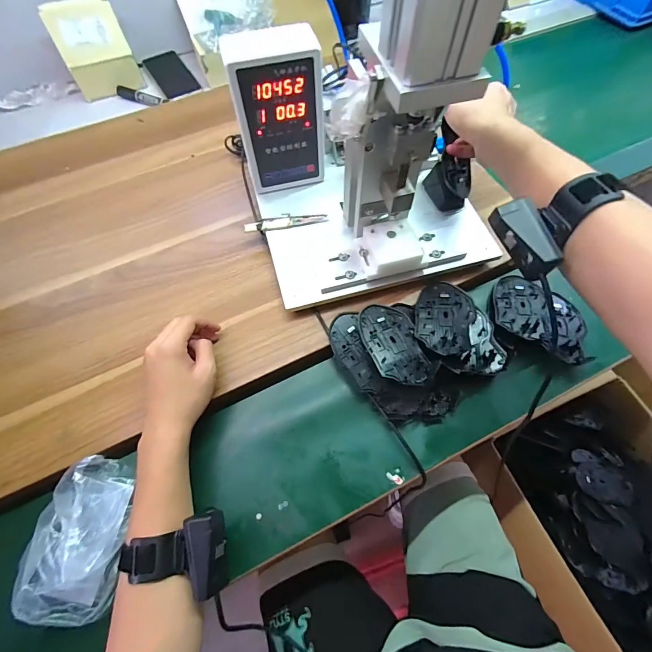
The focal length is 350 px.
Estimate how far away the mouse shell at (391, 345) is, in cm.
42.3
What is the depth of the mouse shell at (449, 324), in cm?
44.6
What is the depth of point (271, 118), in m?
0.427
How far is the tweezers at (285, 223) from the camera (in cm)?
49.8
